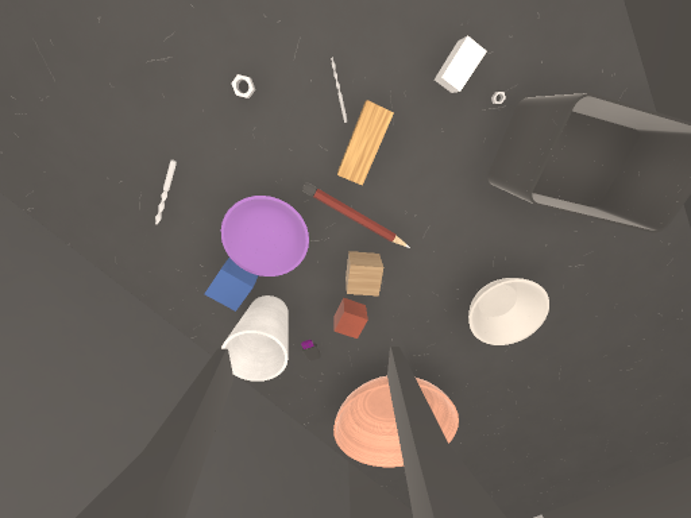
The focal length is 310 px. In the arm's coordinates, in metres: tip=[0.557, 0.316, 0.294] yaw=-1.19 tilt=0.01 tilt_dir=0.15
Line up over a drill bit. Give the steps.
Drill bit: at (340, 96)
Where the gripper would land: (324, 207)
Error right in the image ≈ 0.016 m
Error up in the image ≈ 0.102 m
Image right, in the arm's axes = (cos(yaw), sin(yaw)) = (cos(-1.19), sin(-1.19)) = (0.372, -0.928)
Image up, in the arm's axes = (-sin(yaw), cos(yaw)) = (0.928, 0.372)
Move = error right × image right + error up × image up = 0.016 × (0.372, -0.928) + 0.102 × (0.928, 0.372) = (0.101, 0.023) m
Target = tip + move = (0.557, 0.316) + (0.101, 0.023) = (0.658, 0.339) m
Length of the move = √(0.101² + 0.023²) = 0.104 m
Already lined up (within 0.02 m)? 0.104 ≥ 0.02, so no
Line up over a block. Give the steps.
Block: at (365, 142)
Where the gripper would land: (324, 207)
Error right in the image ≈ 0.038 m
Error up in the image ≈ 0.066 m
Image right, in the arm's axes = (cos(yaw), sin(yaw)) = (cos(-1.19), sin(-1.19)) = (0.372, -0.928)
Image up, in the arm's axes = (-sin(yaw), cos(yaw)) = (0.928, 0.372)
Move = error right × image right + error up × image up = 0.038 × (0.372, -0.928) + 0.066 × (0.928, 0.372) = (0.075, -0.011) m
Target = tip + move = (0.557, 0.316) + (0.075, -0.011) = (0.632, 0.305) m
Length of the move = √(0.075² + (-0.011)²) = 0.076 m
Already lined up (within 0.02 m)? 0.076 ≥ 0.02, so no
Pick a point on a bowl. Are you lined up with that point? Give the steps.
Bowl: at (265, 235)
Where the gripper would land: (324, 207)
Error right in the image ≈ -0.062 m
Error up in the image ≈ -0.029 m
Image right, in the arm's axes = (cos(yaw), sin(yaw)) = (cos(-1.19), sin(-1.19)) = (0.372, -0.928)
Image up, in the arm's axes = (-sin(yaw), cos(yaw)) = (0.928, 0.372)
Move = error right × image right + error up × image up = -0.062 × (0.372, -0.928) + (-0.029) × (0.928, 0.372) = (-0.050, 0.047) m
Target = tip + move = (0.557, 0.316) + (-0.050, 0.047) = (0.507, 0.363) m
Length of the move = √((-0.050)² + 0.047²) = 0.069 m
Lined up (within 0.02 m)? 0.069 ≥ 0.02, so no
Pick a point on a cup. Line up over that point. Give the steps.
Cup: at (257, 348)
Where the gripper would land: (324, 207)
Error right in the image ≈ -0.077 m
Error up in the image ≈ -0.151 m
Image right, in the arm's axes = (cos(yaw), sin(yaw)) = (cos(-1.19), sin(-1.19)) = (0.372, -0.928)
Image up, in the arm's axes = (-sin(yaw), cos(yaw)) = (0.928, 0.372)
Move = error right × image right + error up × image up = -0.077 × (0.372, -0.928) + (-0.151) × (0.928, 0.372) = (-0.169, 0.015) m
Target = tip + move = (0.557, 0.316) + (-0.169, 0.015) = (0.388, 0.331) m
Length of the move = √((-0.169)² + 0.015²) = 0.170 m
Already lined up (within 0.02 m)? 0.170 ≥ 0.02, so no
